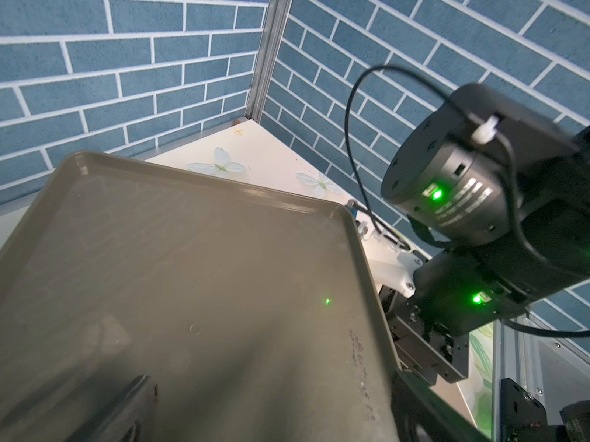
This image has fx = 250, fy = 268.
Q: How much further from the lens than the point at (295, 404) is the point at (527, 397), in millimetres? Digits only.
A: 305
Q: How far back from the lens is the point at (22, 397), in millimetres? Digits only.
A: 85
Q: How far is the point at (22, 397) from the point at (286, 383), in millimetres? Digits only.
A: 112
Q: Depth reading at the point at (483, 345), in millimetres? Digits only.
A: 484
